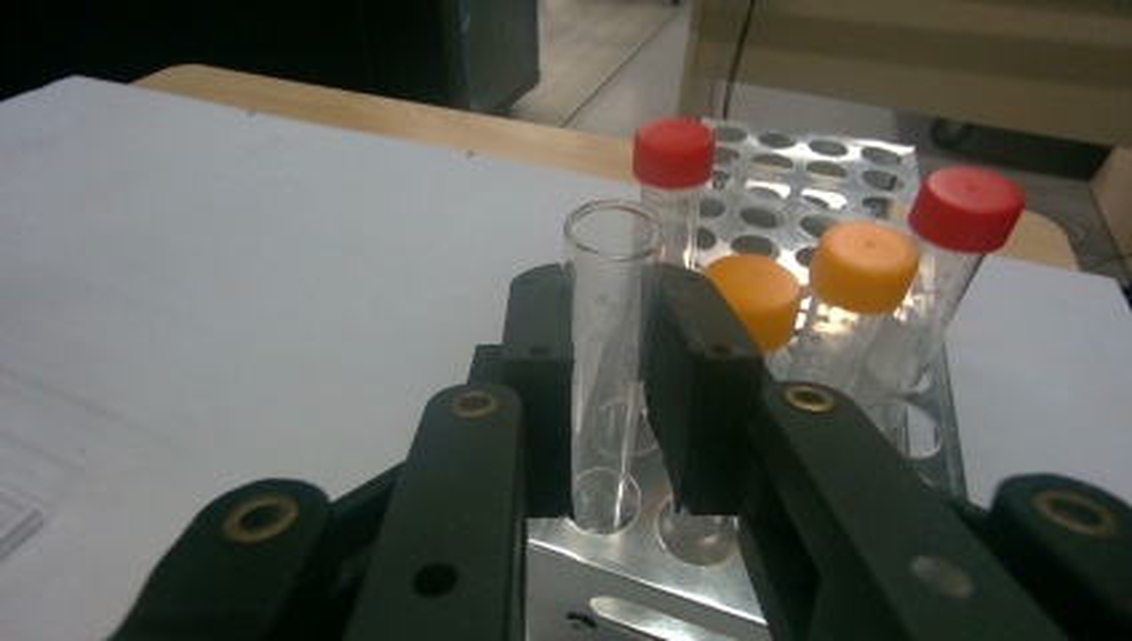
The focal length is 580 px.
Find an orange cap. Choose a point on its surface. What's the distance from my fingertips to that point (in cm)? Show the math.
Where the fingertips would meet: at (611, 354), depth ≈ 11.2 cm
Orange cap: at (756, 284), depth ≈ 11.6 cm
Ahead = object depth - fingertip depth = 11.6 - 11.2 = 0.4 cm
Right of the fingertips ≈ 2.9 cm
Down from the fingertips ≈ -1.4 cm
Distance = sqrt(ahead^2 + right^2 + down^2) = sqrt(0.4^2 + 2.9^2 + (-1.4)^2) = 3.2 cm
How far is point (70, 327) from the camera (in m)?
0.288
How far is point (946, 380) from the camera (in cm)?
17.2
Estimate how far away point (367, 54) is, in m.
1.388
